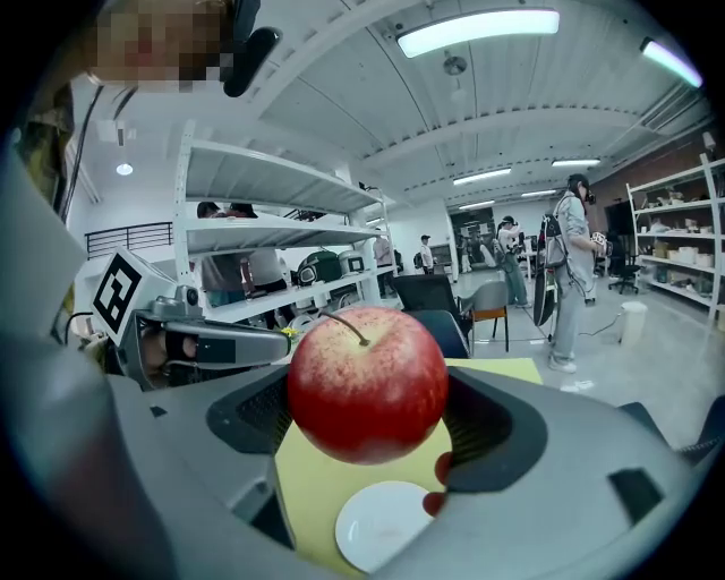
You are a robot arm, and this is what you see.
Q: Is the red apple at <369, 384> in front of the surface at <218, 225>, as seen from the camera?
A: Yes.
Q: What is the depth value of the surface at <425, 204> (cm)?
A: Roughly 517.8 cm from the viewpoint.
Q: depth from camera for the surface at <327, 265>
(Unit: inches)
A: It's about 53.2 in away.
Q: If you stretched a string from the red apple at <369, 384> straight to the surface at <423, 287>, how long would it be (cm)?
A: 118.5 cm
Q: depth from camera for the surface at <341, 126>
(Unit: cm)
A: Estimated at 175.2 cm.
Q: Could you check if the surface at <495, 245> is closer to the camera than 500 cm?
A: Yes.
